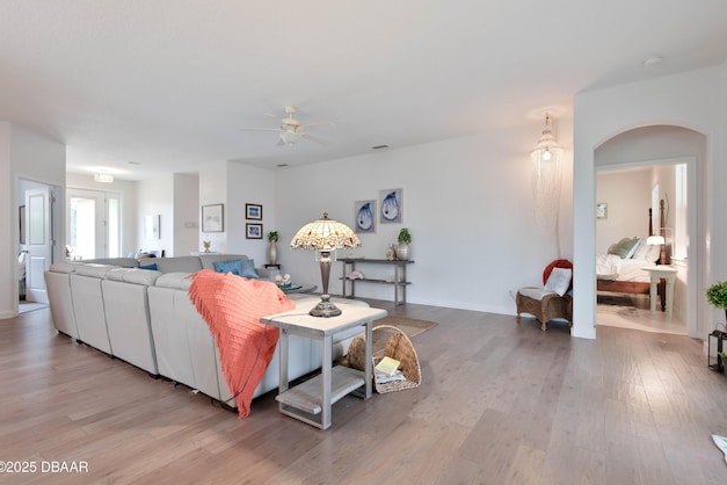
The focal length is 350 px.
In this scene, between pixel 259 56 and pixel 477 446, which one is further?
pixel 259 56

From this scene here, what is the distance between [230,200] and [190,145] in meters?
1.31

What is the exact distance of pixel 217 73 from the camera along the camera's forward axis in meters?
3.23

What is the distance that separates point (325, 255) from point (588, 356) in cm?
263

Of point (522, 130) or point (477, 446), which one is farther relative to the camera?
point (522, 130)

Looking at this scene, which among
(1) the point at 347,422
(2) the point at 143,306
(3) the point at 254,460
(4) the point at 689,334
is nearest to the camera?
(3) the point at 254,460

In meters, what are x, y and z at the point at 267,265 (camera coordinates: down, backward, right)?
(0.48, -7.45, -2.05)

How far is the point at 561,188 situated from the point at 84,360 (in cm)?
551

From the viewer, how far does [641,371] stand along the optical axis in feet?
9.16

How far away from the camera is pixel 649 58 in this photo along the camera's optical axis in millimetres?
2980

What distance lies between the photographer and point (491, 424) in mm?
2012

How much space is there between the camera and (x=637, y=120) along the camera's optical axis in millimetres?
3438

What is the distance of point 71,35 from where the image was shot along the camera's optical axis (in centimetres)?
259

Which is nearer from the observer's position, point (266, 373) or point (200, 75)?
point (266, 373)

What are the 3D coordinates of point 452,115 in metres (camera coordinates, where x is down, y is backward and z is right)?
(-1.58, -4.35, 1.11)

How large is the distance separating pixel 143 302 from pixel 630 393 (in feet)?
11.6

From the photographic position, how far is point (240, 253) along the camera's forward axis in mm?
6966

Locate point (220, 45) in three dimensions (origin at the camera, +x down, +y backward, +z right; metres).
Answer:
(-1.55, -2.76, -1.12)

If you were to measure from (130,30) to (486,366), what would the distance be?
12.4 ft

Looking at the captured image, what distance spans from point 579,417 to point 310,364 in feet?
5.91

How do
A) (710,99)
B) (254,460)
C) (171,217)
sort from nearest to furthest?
(254,460)
(710,99)
(171,217)

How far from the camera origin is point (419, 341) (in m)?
3.65

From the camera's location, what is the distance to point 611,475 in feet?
5.17
